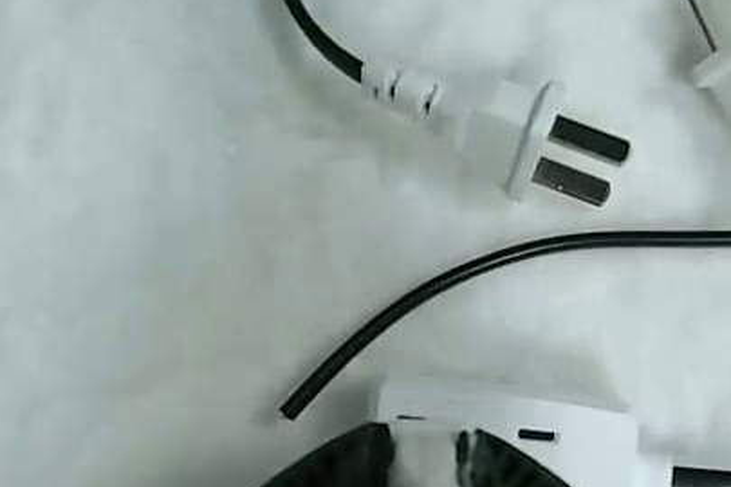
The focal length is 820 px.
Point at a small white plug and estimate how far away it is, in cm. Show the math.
Pixel: (497, 123)
Endpoints: (489, 178), (499, 80)
Size in pixels = sqrt((499 - 489)^2 + (178 - 80)^2) = 99 px
Actual size: about 2.0 cm
Distance = focal length * actual size / size in pixels = 820 * 2.0 / 99 = 16.6 cm
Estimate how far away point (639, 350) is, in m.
0.166
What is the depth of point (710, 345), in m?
0.164
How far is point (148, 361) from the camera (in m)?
0.173
